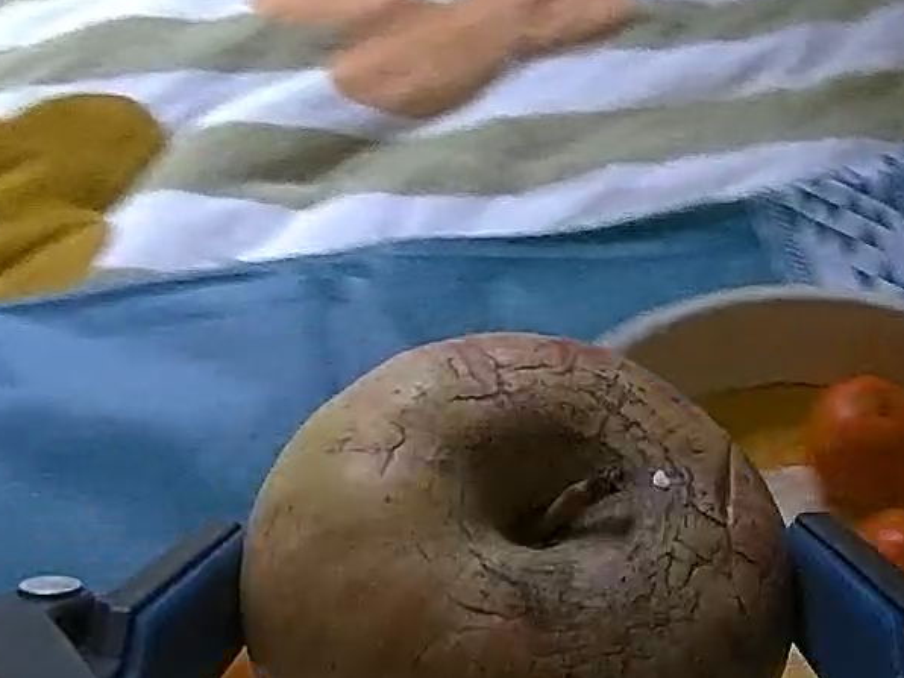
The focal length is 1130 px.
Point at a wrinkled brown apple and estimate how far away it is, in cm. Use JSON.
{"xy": [517, 581], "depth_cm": 11.3}
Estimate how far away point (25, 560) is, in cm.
32.0
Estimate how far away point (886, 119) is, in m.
0.795
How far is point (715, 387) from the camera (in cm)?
36.3
